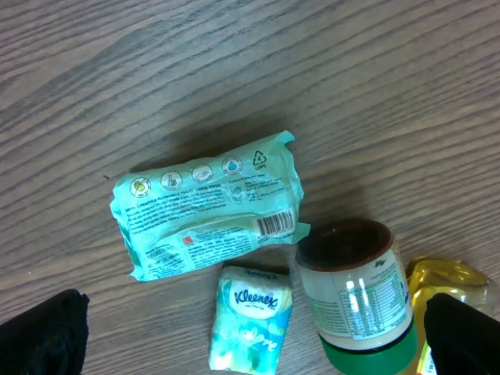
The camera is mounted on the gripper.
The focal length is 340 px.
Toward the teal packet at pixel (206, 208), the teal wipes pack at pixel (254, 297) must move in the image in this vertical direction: up.
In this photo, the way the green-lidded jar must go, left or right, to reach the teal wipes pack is left.
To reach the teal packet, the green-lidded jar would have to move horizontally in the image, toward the left.
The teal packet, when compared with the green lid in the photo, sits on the left.
